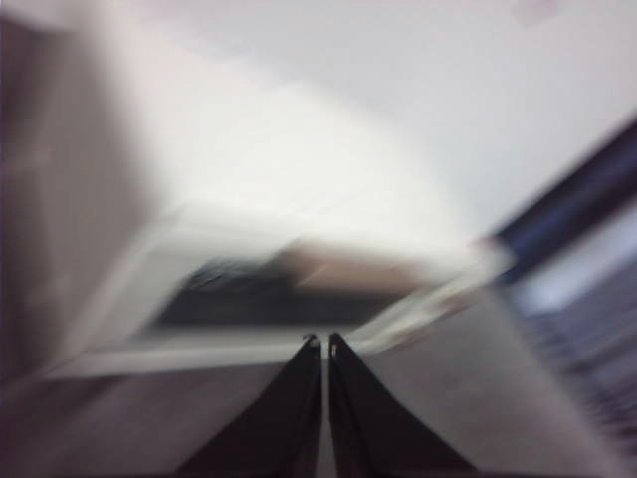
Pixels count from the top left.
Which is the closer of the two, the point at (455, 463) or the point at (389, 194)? the point at (455, 463)
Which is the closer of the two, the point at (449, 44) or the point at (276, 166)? the point at (276, 166)
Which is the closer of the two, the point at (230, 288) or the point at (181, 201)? the point at (181, 201)
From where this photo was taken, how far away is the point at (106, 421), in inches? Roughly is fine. approx. 13 inches
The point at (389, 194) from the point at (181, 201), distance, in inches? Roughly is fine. approx. 8 inches
